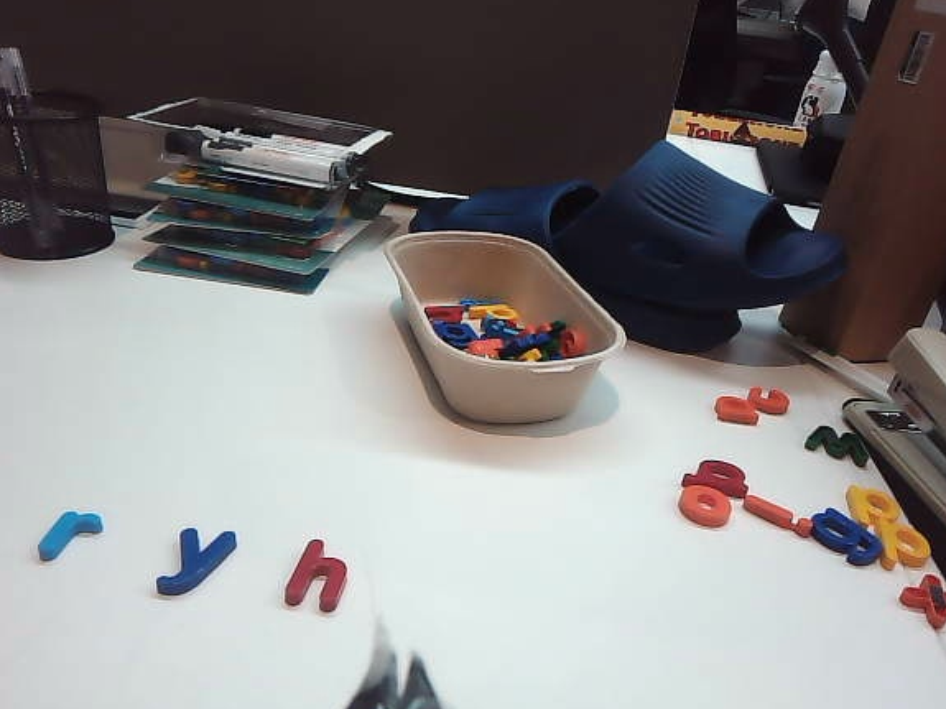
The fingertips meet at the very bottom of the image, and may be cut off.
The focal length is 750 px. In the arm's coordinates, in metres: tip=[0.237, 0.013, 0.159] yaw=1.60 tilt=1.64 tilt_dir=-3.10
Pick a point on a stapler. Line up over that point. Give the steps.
Stapler: pixel (936, 412)
Going straight down, the gripper lands: below the image
Offset right in the image ~ 0.260 m
Offset up in the image ~ 0.284 m
Image right, in the arm's axes = (cos(yaw), sin(yaw)) = (cos(1.60), sin(1.60)) = (-0.029, 1.000)
Image up, in the arm's axes = (-sin(yaw), cos(yaw)) = (-1.000, -0.029)
Move = offset right * image right + offset up * image up = 0.260 * (-0.029, 1.000) + 0.284 * (-1.000, -0.029) = (-0.292, 0.252) m
New position = tip + move = (0.237, 0.013) + (-0.292, 0.252) = (-0.055, 0.265) m
Distance to move = sqrt((-0.292)**2 + 0.252**2) = 0.386 m
Lined up to begin with (within 0.02 m)? 0.386 >= 0.02, so no
